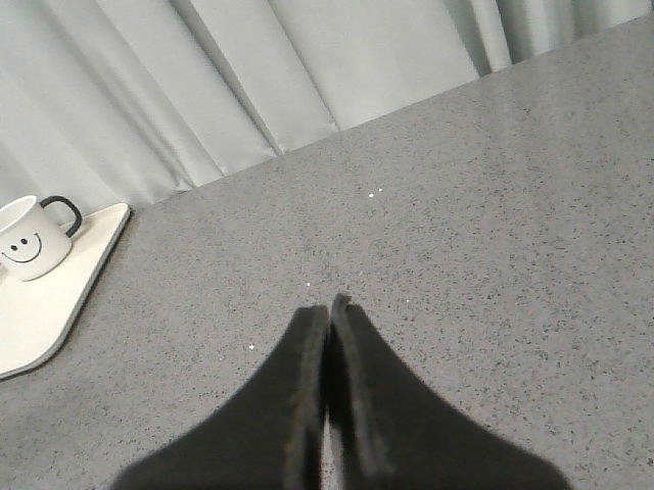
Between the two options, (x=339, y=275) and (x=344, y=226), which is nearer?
(x=339, y=275)

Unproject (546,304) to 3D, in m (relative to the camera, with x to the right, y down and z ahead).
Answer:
(0.153, 0.058, 0.353)

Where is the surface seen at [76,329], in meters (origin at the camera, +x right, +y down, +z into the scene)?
(-0.289, 0.123, 0.580)

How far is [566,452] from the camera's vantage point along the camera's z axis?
27.6cm

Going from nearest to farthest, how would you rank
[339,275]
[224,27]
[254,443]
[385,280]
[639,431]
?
[254,443] < [639,431] < [385,280] < [339,275] < [224,27]

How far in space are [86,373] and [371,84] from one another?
47.7cm

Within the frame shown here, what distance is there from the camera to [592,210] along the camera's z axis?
40.3cm

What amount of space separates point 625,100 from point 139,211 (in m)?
0.648

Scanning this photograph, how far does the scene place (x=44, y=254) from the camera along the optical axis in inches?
27.63

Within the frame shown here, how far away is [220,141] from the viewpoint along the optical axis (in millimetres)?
700

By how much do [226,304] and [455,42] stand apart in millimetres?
430

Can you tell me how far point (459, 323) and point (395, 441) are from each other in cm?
32.3

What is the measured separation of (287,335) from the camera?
0.100 m

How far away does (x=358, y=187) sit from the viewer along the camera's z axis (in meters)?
0.571

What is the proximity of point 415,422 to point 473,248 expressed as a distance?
14.68 inches

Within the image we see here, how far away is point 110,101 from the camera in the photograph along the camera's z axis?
672mm

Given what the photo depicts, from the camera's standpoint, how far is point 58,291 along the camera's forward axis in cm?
65.4

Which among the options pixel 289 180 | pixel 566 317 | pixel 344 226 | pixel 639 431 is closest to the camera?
pixel 639 431

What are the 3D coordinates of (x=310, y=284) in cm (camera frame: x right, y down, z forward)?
(-1.7, 5.9, 47.3)

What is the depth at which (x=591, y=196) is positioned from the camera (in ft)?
1.366

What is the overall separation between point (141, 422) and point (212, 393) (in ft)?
0.218

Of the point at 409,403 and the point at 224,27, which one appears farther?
the point at 224,27

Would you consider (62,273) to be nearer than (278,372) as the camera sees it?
No
